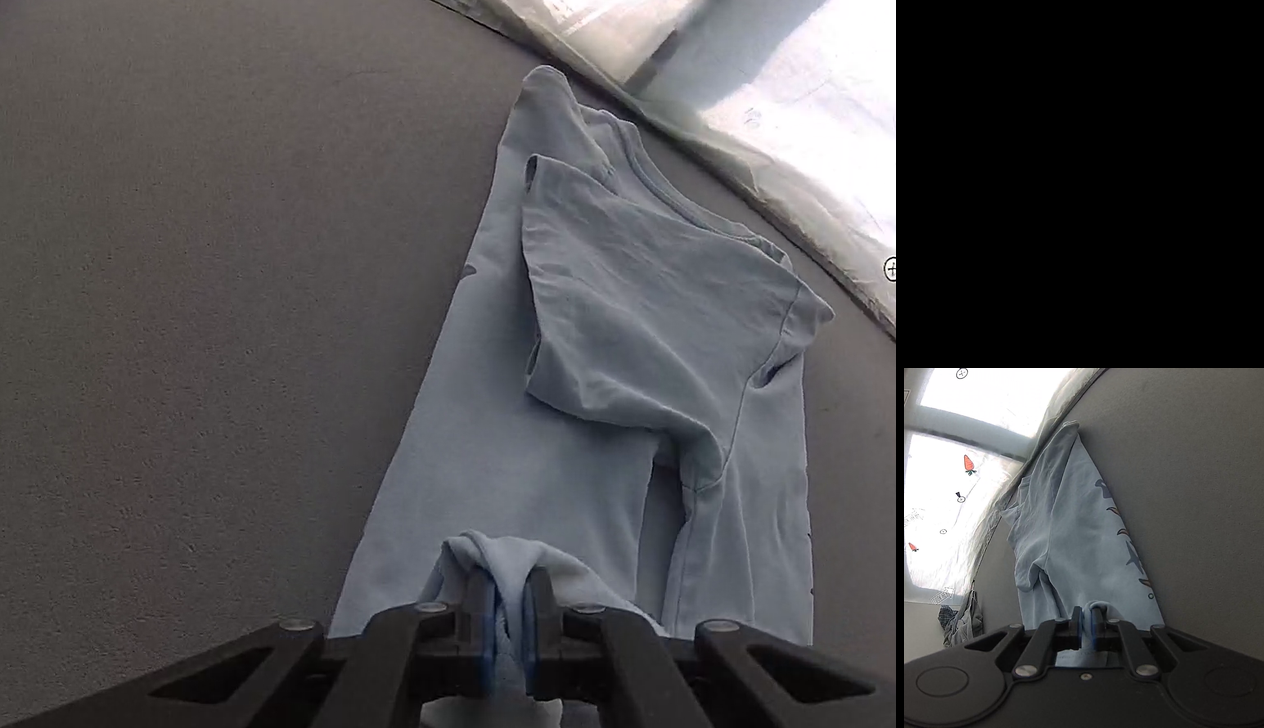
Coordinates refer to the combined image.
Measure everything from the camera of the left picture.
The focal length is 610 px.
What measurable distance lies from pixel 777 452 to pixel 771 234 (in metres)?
0.309

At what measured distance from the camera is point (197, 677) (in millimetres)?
76

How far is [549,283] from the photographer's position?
27.8cm

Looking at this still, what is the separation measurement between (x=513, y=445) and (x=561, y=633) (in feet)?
0.476

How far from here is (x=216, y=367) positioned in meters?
0.225

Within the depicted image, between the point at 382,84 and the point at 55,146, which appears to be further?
the point at 382,84

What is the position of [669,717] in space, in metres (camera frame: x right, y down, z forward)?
(0.026, 0.042, 0.061)

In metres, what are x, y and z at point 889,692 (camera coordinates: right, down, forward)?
(0.057, 0.041, 0.055)

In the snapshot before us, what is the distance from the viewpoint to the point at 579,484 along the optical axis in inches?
10.00

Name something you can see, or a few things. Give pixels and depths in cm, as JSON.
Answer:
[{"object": "light blue T-shirt", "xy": [595, 363], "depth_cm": 27.4}, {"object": "grey table", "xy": [146, 291], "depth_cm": 22.7}]

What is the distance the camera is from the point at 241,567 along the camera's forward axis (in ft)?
0.626

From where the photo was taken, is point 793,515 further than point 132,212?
Yes

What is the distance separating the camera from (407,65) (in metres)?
0.390

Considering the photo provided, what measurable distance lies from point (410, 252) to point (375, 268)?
0.075 ft

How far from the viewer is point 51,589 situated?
0.518 feet

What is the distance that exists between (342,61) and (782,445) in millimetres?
365

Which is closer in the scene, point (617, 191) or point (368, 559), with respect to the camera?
point (368, 559)

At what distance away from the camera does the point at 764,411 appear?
0.316 meters
